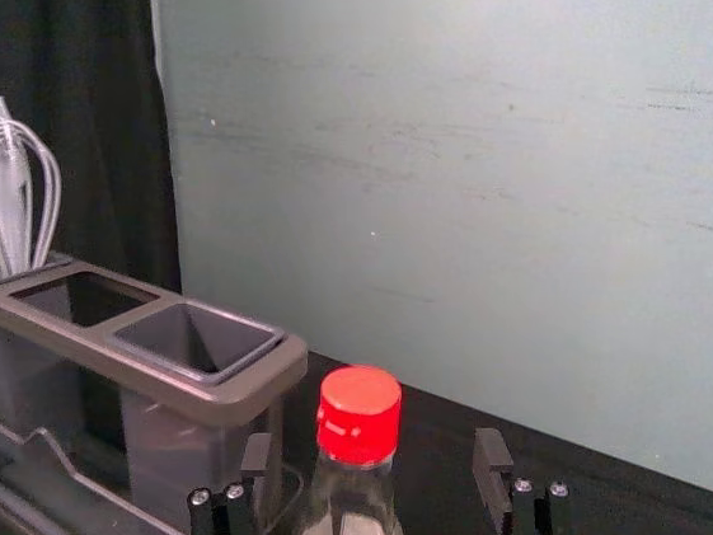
**Question:** Give the pixel coordinates of a red-capped bottle.
**Answer:** <360, 416>

